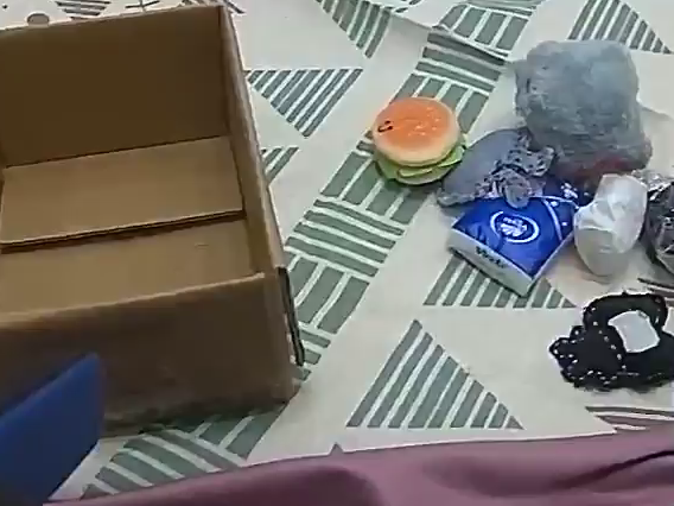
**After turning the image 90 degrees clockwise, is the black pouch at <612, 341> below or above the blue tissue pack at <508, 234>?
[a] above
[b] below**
b

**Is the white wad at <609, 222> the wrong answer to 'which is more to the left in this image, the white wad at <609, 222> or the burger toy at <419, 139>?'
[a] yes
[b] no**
a

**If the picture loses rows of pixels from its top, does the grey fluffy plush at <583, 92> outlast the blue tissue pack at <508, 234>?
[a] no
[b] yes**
a

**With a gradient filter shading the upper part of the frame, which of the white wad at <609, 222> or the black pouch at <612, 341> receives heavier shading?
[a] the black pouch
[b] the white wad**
b

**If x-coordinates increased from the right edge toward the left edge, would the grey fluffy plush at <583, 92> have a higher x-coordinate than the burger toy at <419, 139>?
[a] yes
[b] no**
b

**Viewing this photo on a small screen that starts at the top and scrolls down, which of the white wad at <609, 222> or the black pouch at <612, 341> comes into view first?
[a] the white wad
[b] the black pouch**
a

